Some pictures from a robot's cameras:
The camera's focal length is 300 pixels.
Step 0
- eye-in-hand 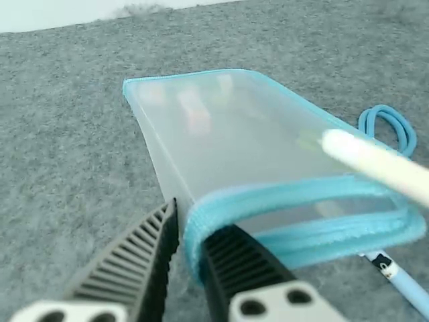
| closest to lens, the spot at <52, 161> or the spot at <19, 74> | The spot at <52, 161>. |
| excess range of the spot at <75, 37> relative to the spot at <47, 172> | 0.107 m. |
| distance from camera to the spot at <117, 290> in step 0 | 0.080 m. |
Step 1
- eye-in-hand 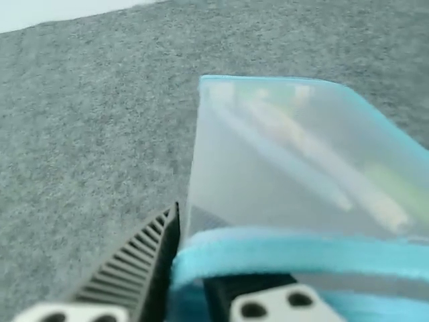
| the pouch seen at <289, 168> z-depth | 0.218 m. |
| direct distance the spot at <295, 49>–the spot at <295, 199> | 0.174 m. |
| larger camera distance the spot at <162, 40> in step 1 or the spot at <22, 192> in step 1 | The spot at <162, 40> in step 1. |
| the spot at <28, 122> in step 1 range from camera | 0.273 m. |
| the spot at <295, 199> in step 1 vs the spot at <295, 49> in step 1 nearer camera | The spot at <295, 199> in step 1. |
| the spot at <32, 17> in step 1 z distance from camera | 0.351 m. |
